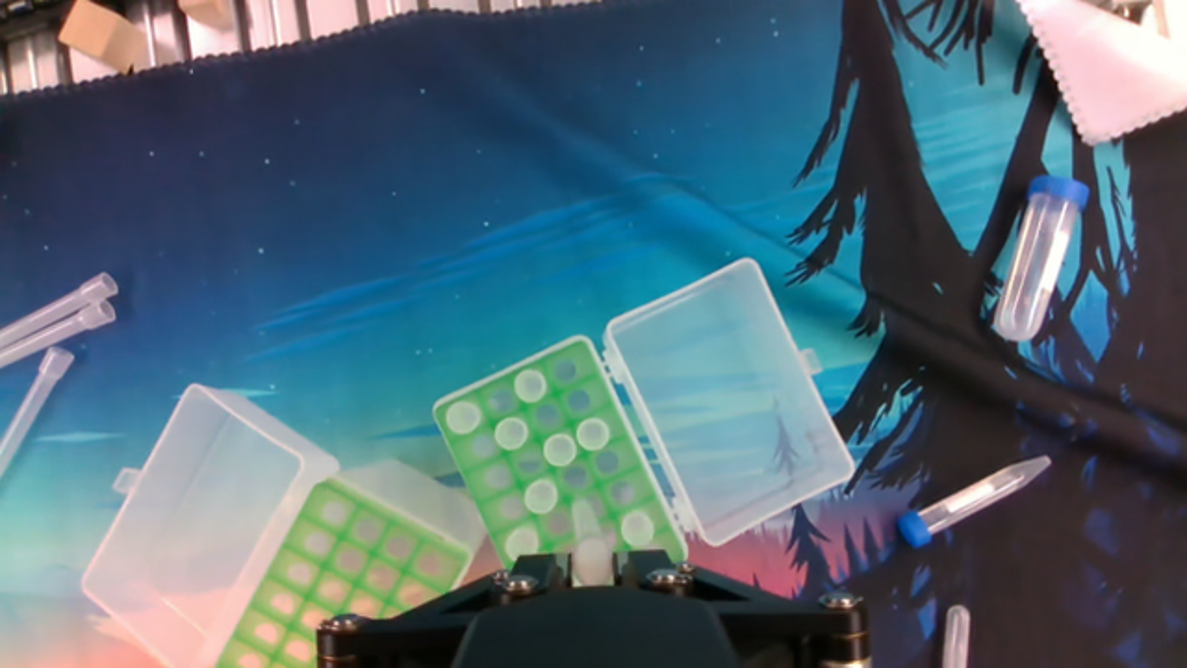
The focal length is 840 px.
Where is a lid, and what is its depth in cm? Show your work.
Location: (701, 355)
Edges: (672, 293), (778, 513)
Apparent size = √((778 − 672)² + (513 − 293)²) = 244 px
Real size ≈ 15.9 cm
Depth = focal length × real size ÷ apparent size = 840 × 15.9 ÷ 244 = 54.7 cm
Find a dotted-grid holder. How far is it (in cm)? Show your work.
Location: (546, 451)
Edges: (480, 515), (637, 443)
Apparent size = √((637 − 480)² + (515 − 443)²) = 173 px
Real size ≈ 8.6 cm
Depth = focal length × real size ÷ apparent size = 840 × 8.6 ÷ 173 = 41.8 cm
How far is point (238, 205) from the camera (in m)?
0.550
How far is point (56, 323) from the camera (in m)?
0.546
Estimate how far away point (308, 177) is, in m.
0.551
